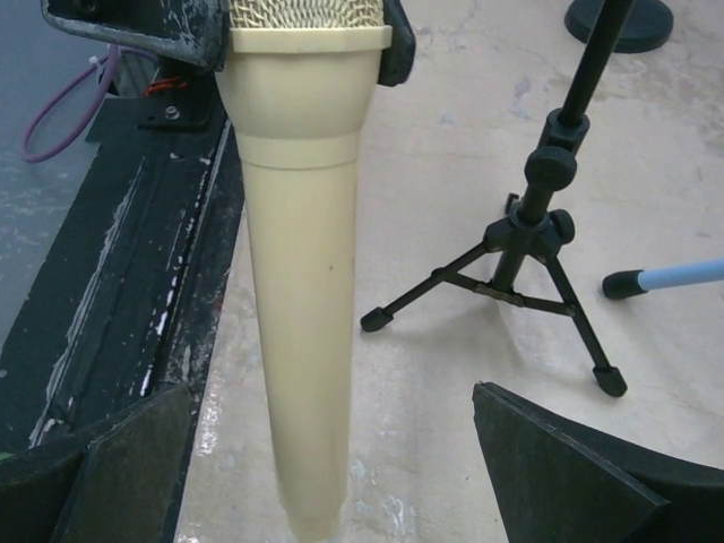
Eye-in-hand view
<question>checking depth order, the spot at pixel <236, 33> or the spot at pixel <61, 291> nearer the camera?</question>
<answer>spot at pixel <236, 33></answer>
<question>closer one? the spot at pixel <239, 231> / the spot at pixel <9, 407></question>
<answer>spot at pixel <9, 407></answer>
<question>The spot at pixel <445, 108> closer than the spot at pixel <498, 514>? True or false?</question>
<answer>false</answer>
